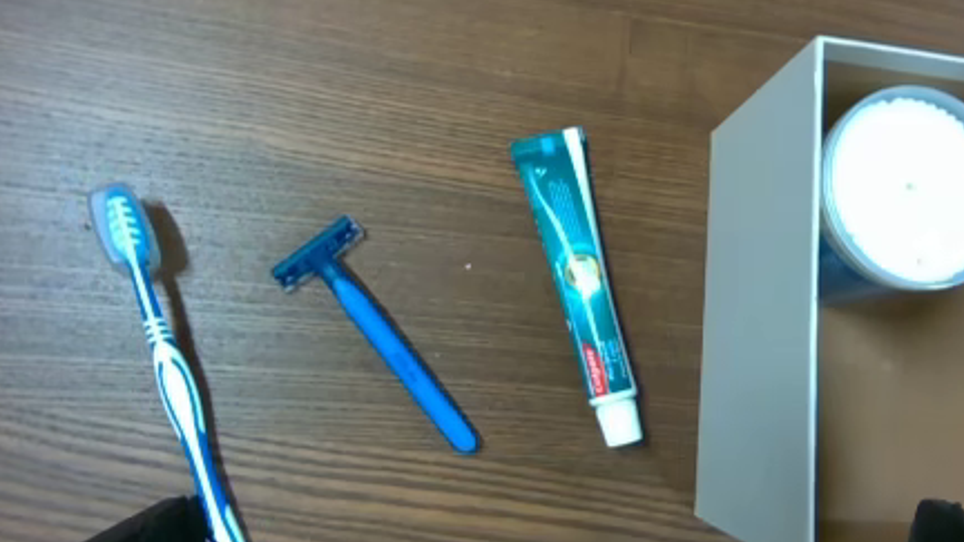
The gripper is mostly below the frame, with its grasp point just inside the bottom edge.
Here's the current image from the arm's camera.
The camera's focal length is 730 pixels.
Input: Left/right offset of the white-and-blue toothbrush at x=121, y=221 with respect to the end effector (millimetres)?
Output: 173 to the left
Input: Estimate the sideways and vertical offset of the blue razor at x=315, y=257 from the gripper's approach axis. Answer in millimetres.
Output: 103 to the left, 54 down
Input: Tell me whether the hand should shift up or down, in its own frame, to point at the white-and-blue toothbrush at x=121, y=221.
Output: down
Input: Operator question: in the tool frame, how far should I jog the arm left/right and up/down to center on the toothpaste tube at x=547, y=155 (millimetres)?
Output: 6 to the left, 23 down
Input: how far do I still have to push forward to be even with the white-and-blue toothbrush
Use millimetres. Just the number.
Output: 194
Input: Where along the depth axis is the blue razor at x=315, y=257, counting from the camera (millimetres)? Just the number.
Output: 305
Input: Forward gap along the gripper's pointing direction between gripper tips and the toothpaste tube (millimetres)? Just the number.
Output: 251
